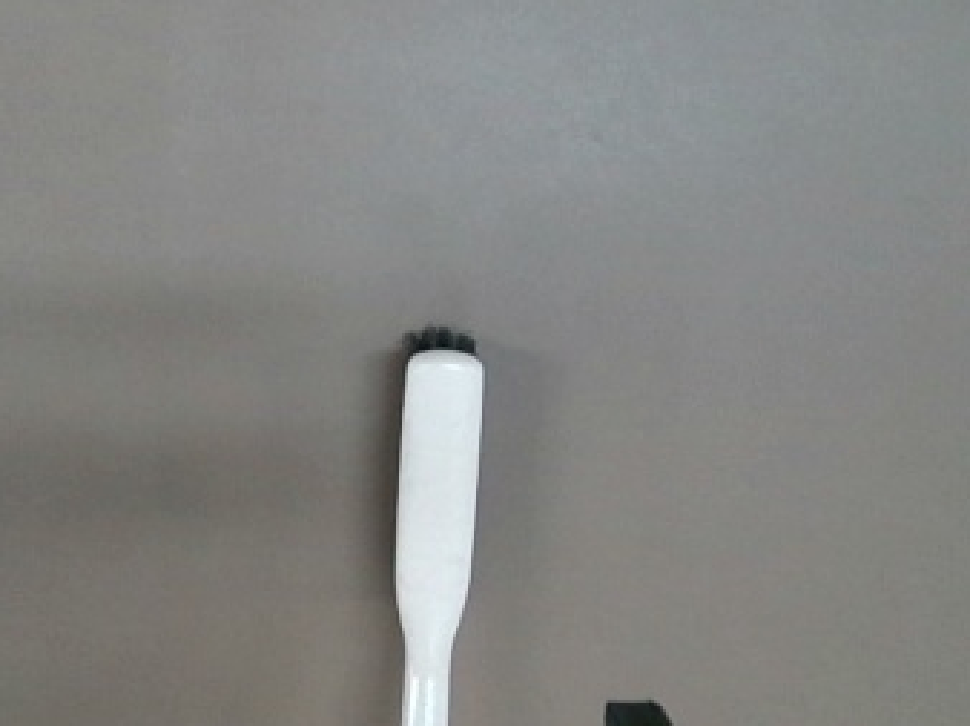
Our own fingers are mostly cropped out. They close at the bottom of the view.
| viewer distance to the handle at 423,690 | 55 centimeters. |
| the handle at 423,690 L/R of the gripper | Right. |
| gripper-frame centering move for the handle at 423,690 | 5 centimeters to the right, 17 centimeters down. |
